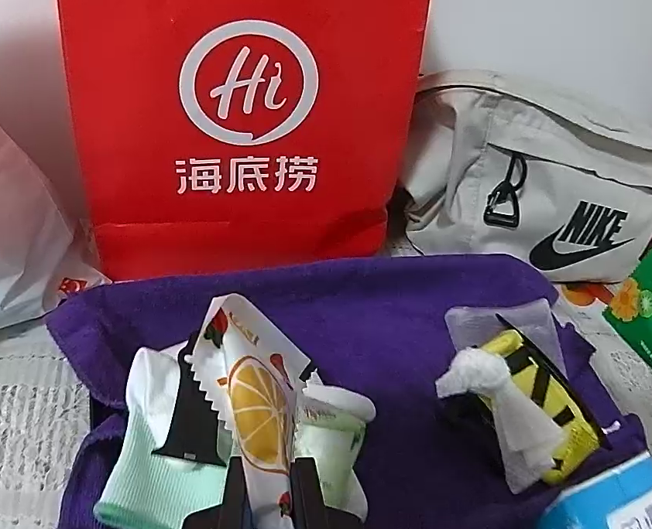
Query: Is the camera more than 40cm away from the yellow pouch located at column 548, row 410?
A) No B) Yes
Result: A
Query: I'm wondering how far the purple terry towel located at column 355, row 309 is from the surface at column 585, row 264.
A) 16.0cm B) 25.4cm
Result: B
Query: From where the camera sits, does the purple terry towel located at column 355, row 309 lie nearer than the red paper bag located at column 246, row 85?
A) Yes B) No
Result: B
Query: Can you tell how far the surface at column 297, row 483 is from the camera?
A) 4.8cm B) 21.8cm C) 10.2cm
Result: C
Query: Report the depth value at the surface at column 175, row 217.
A) 8.4cm B) 16.6cm C) 32.7cm D) 4.3cm
Result: C
Query: Is the distance from the camera to the surface at column 178, row 318 smaller than the distance from the camera to the surface at column 585, row 264?
A) No B) Yes
Result: B
